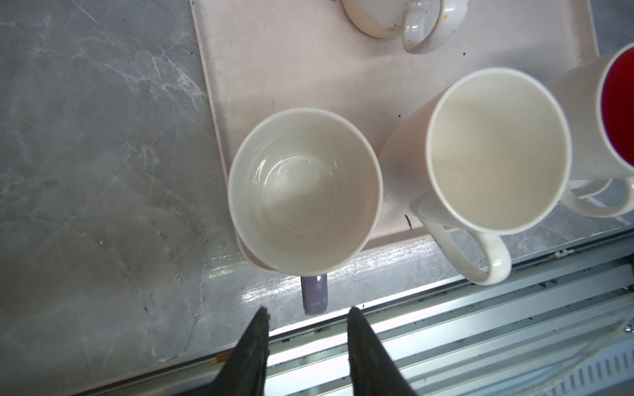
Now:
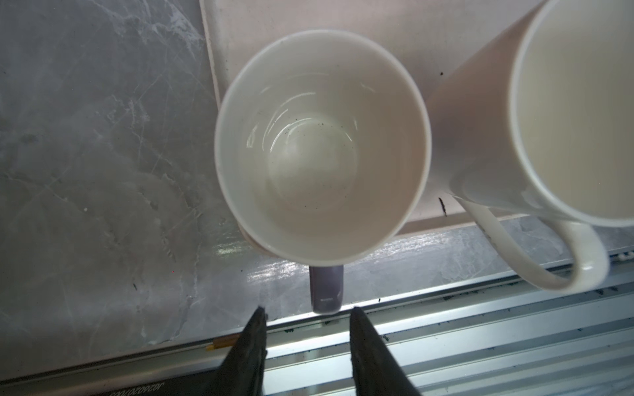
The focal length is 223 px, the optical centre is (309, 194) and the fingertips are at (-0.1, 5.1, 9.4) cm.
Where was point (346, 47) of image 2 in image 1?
[319, 118]
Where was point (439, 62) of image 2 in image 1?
[397, 107]
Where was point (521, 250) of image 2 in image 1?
[463, 255]
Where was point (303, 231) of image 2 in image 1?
[294, 250]
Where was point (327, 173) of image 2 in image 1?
[313, 199]
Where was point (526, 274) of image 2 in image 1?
[467, 274]
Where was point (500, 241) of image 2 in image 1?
[448, 248]
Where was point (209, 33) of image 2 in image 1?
[211, 90]
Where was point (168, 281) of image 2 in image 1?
[177, 302]
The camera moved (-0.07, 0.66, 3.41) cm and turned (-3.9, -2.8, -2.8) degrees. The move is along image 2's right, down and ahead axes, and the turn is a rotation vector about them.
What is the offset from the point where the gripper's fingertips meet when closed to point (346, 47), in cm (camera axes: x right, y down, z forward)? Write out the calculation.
In image 1: (319, 118)
Lens distortion: small
Without the rotation = (319, 118) rotated by (3.9, 2.8, 2.8) degrees = (335, 101)
Parallax in y = 101 - 47 = 54 px
Pixels from centre = 101 - 194 = -93 px
Depth = (focal length × move down - pixels from centre × move ahead) / parallax = (223 × 0.66 - (-93) × 3.41) / 54 = (147.18 - (-317.13)) / 54 = 464.31 / 54 = 8.6 cm
Right of the camera ≈ 1.4 cm
Down from the camera ≈ -5.3 cm
Offset = (right, down, depth) - fingertips = (1.4, -5.3, 8.6) - (-0.1, 5.1, 9.4) = (1.5, -10.4, -0.8) cm
Would closing now pinch that exact spot? no
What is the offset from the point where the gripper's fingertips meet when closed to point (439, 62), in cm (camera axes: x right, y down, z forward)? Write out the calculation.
In image 1: (397, 107)
Lens distortion: small
Without the rotation = (397, 107) rotated by (3.9, 2.8, 2.8) degrees = (417, 92)
Parallax in y = 92 - 62 = 30 px
Pixels from centre = 92 - 194 = -102 px
Depth = (focal length × move down - pixels from centre × move ahead) / parallax = (223 × 0.66 - (-102) × 3.41) / 30 = (147.18 - (-347.82)) / 30 = 495 / 30 = 16.5 cm
Right of the camera ≈ 9.7 cm
Down from the camera ≈ -9.1 cm
Offset = (right, down, depth) - fingertips = (9.7, -9.1, 16.5) - (-0.1, 5.1, 9.4) = (9.8, -14.2, 7.1) cm
Would closing now pinch that exact spot? no
